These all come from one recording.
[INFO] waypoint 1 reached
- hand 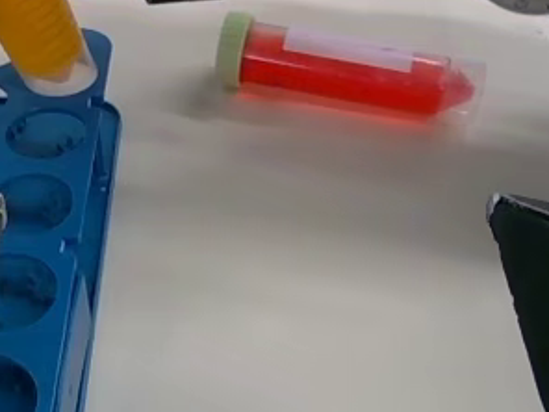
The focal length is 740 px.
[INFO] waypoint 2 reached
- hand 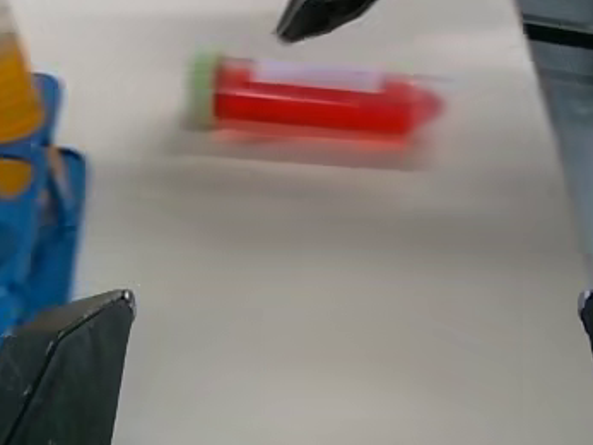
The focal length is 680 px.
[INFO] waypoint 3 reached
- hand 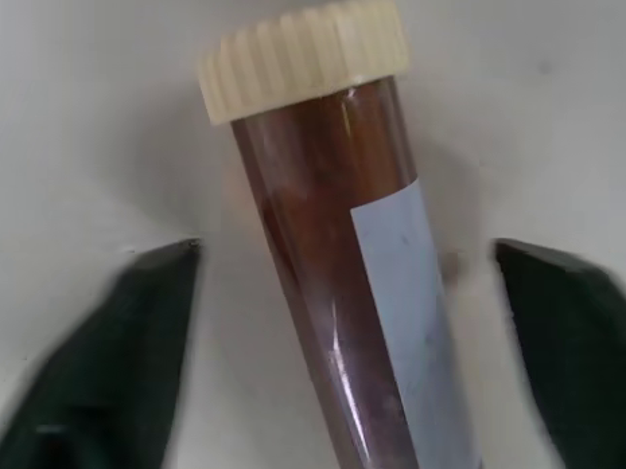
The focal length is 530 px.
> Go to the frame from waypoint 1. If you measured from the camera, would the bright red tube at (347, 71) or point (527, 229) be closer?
point (527, 229)
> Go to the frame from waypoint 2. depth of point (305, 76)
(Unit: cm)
30.5
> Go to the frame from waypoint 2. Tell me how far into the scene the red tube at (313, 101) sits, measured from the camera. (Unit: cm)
30.2
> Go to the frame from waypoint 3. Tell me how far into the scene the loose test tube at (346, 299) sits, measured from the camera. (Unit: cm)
8.6
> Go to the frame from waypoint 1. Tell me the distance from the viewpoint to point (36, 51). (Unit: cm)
24.8
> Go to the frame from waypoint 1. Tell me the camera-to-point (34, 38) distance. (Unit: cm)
24.4
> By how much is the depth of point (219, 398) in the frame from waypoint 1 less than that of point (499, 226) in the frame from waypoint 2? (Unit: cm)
4.2
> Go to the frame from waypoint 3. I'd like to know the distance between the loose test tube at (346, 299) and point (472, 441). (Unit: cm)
3.9
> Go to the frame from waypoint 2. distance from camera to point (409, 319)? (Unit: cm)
23.3
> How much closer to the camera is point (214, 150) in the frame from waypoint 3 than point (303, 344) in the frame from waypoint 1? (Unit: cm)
14.3
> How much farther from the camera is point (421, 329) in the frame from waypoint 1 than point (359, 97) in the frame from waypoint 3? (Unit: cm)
17.2
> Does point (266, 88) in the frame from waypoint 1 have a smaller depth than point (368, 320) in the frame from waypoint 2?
No
